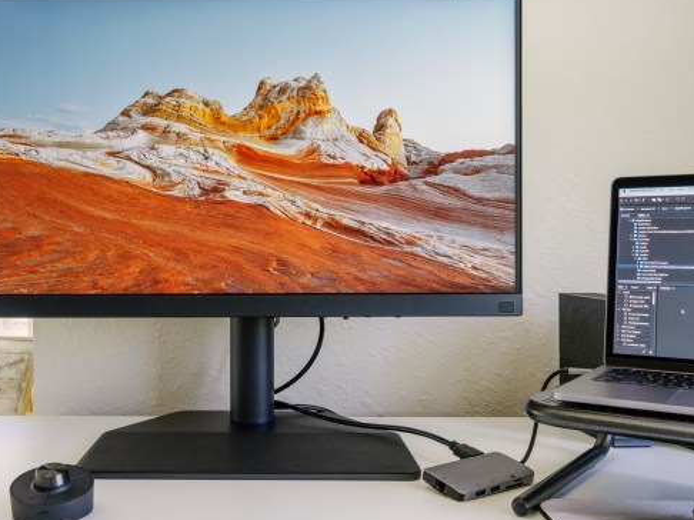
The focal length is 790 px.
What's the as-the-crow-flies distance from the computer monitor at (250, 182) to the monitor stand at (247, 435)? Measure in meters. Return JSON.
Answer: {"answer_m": 0.29}
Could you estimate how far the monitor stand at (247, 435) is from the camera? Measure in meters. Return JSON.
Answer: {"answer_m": 0.91}
